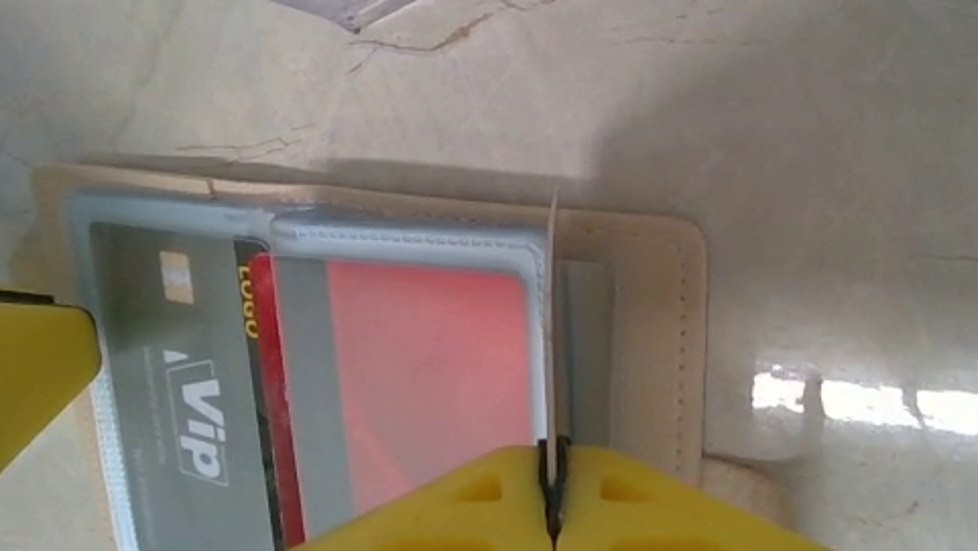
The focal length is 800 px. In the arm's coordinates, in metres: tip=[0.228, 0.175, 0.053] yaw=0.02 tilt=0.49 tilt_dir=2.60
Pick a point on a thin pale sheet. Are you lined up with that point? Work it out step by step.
Thin pale sheet: at (552, 312)
Where the gripper would land: (660, 356)
Offset right in the image ~ -0.017 m
Offset up in the image ~ 0.007 m
Image right, in the arm's axes = (cos(yaw), sin(yaw)) = (cos(0.02), sin(0.02)) = (1.000, 0.020)
Image up, in the arm's axes = (-sin(yaw), cos(yaw)) = (-0.020, 1.000)
Move = offset right * image right + offset up * image up = -0.017 * (1.000, 0.020) + 0.007 * (-0.020, 1.000) = (-0.017, 0.007) m
New position = tip + move = (0.228, 0.175) + (-0.017, 0.007) = (0.211, 0.182) m
Distance to move = sqrt((-0.017)**2 + 0.007**2) = 0.018 m
Lined up (within 0.02 m)? 0.018 < 0.02, so yes
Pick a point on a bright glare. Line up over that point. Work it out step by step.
Bright glare: at (918, 411)
Where the gripper would land: (660, 356)
Offset right in the image ~ 0.039 m
Offset up in the image ~ -0.004 m
Image right, in the arm's axes = (cos(yaw), sin(yaw)) = (cos(0.02), sin(0.02)) = (1.000, 0.020)
Image up, in the arm's axes = (-sin(yaw), cos(yaw)) = (-0.020, 1.000)
Move = offset right * image right + offset up * image up = 0.039 * (1.000, 0.020) + (-0.004) * (-0.020, 1.000) = (0.039, -0.003) m
New position = tip + move = (0.228, 0.175) + (0.039, -0.003) = (0.267, 0.172) m
Distance to move = sqrt(0.039**2 + (-0.003)**2) = 0.039 m
Lined up to begin with (within 0.02 m)? 0.039 >= 0.02, so no
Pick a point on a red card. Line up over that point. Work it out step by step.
Red card: at (419, 383)
Where the gripper would land: (660, 356)
Offset right in the image ~ -0.044 m
Offset up in the image ~ -0.011 m
Image right, in the arm's axes = (cos(yaw), sin(yaw)) = (cos(0.02), sin(0.02)) = (1.000, 0.020)
Image up, in the arm's axes = (-sin(yaw), cos(yaw)) = (-0.020, 1.000)
Move = offset right * image right + offset up * image up = -0.044 * (1.000, 0.020) + (-0.011) * (-0.020, 1.000) = (-0.044, -0.012) m
New position = tip + move = (0.228, 0.175) + (-0.044, -0.012) = (0.184, 0.163) m
Distance to move = sqrt((-0.044)**2 + (-0.012)**2) = 0.046 m
Lined up to begin with (within 0.02 m)? 0.046 >= 0.02, so no
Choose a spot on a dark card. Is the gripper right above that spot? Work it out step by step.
Dark card: at (175, 383)
Where the gripper would land: (660, 356)
Offset right in the image ~ -0.109 m
Offset up in the image ~ -0.024 m
Image right, in the arm's axes = (cos(yaw), sin(yaw)) = (cos(0.02), sin(0.02)) = (1.000, 0.020)
Image up, in the arm's axes = (-sin(yaw), cos(yaw)) = (-0.020, 1.000)
Move = offset right * image right + offset up * image up = -0.109 * (1.000, 0.020) + (-0.024) * (-0.020, 1.000) = (-0.109, -0.026) m
New position = tip + move = (0.228, 0.175) + (-0.109, -0.026) = (0.119, 0.149) m
Distance to move = sqrt((-0.109)**2 + (-0.026)**2) = 0.112 m
Lined up (within 0.02 m)? 0.112 >= 0.02, so no
